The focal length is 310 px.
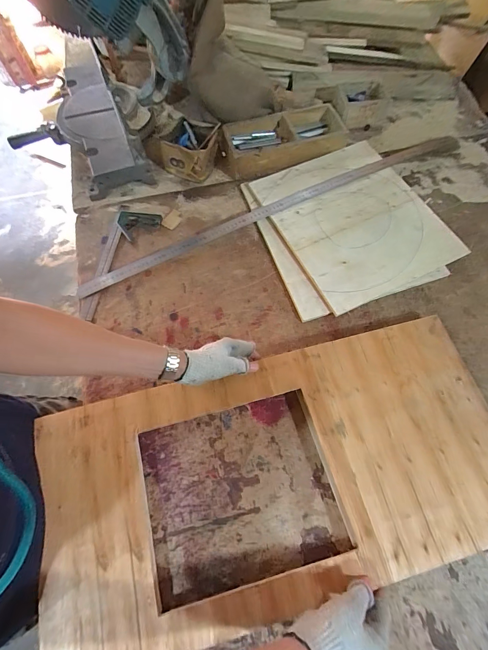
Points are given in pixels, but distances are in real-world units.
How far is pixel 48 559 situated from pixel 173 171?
2.612 ft

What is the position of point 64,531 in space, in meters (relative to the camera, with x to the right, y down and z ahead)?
(-0.262, 0.302, 0.458)

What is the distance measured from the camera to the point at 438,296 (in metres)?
0.628

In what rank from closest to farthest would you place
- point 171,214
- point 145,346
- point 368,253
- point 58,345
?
point 58,345, point 145,346, point 368,253, point 171,214

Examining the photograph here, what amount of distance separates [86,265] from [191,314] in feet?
0.880

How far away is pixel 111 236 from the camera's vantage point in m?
0.708

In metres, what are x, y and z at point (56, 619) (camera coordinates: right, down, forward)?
(-0.251, 0.394, 0.420)

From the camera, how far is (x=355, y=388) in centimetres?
53.5

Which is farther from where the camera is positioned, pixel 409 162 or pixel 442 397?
pixel 409 162

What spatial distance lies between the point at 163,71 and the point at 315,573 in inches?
40.31

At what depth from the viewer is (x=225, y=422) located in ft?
1.800

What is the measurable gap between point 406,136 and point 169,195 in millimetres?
605

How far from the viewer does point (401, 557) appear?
0.446m

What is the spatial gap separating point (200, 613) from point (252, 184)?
793 millimetres

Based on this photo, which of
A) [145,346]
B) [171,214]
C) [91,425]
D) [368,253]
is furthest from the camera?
[171,214]

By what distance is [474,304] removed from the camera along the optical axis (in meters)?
0.621

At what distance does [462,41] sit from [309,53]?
60.8 cm

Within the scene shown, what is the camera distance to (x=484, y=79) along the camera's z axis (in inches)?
40.70

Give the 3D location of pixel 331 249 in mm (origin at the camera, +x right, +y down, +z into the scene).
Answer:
(184, -159, 656)

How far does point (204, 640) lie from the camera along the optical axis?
1.343 feet

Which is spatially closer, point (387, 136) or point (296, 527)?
point (296, 527)

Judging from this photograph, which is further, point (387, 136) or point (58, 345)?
point (387, 136)

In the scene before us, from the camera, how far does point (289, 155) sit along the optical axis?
74.0cm
